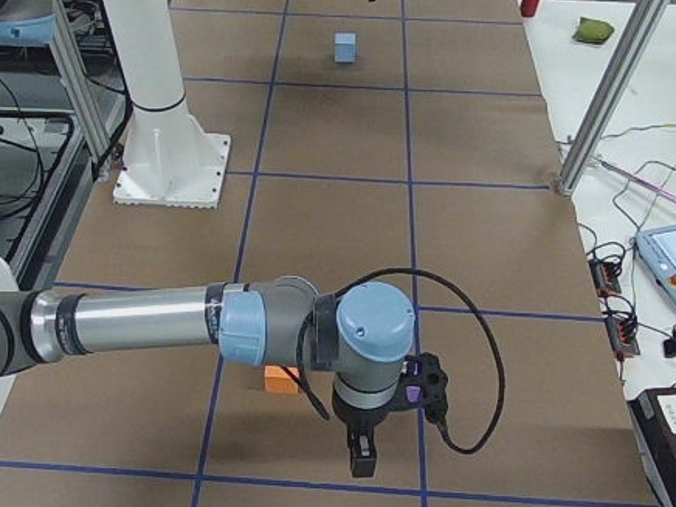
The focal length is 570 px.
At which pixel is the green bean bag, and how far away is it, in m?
(591, 30), 2.018 m
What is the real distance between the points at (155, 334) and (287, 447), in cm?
43.7
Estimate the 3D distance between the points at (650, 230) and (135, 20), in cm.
132.0
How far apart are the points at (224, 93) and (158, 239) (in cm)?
59.3
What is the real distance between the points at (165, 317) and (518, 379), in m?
0.748
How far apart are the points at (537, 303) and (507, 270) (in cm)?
10.3
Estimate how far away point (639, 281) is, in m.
1.410
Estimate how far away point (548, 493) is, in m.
1.005
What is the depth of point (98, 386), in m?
1.125
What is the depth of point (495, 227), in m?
1.376
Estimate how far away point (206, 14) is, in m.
1.946
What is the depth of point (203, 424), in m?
1.082
